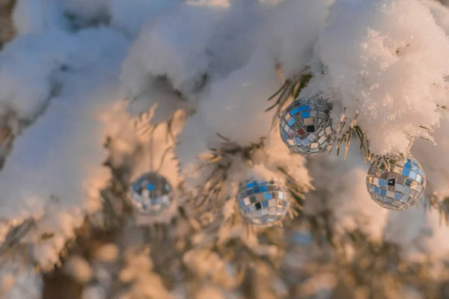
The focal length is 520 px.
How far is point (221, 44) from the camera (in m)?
0.343
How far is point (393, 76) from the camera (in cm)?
24.5
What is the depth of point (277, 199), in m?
0.324
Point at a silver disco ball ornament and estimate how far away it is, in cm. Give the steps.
Position in the image: (307, 126)
Opposite edges: (304, 155), (310, 98)
Apparent size = √((310 - 304)² + (155 - 98)²) = 57 px
Actual size ≈ 3.0 cm
Distance from the camera = focal length · actual size / apparent size = 520 · 3.0 / 57 = 27.4 cm
